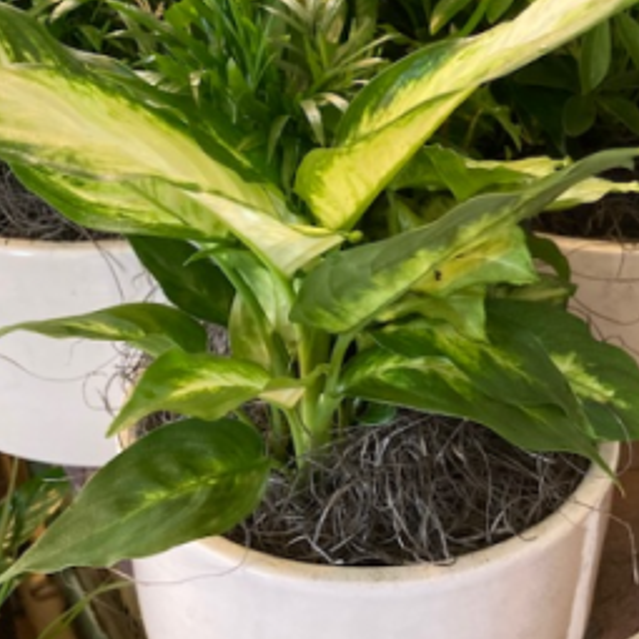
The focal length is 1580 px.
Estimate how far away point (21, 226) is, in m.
0.847
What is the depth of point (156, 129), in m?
0.571
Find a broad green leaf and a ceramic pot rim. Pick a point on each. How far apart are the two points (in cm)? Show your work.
Broad green leaf: at (424, 249), depth ≈ 54.3 cm
Ceramic pot rim: at (422, 575), depth ≈ 64.1 cm
Offset across the image ≈ 13.3 cm
Depth offset = 64.1 - 54.3 = 9.8 cm
Distance = sqrt(offset across the image^2 + depth offset^2) = sqrt(13.3^2 + 9.8^2) = 16.5 cm
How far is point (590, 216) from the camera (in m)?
0.839
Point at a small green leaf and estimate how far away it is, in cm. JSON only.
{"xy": [156, 497], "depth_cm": 63.6}
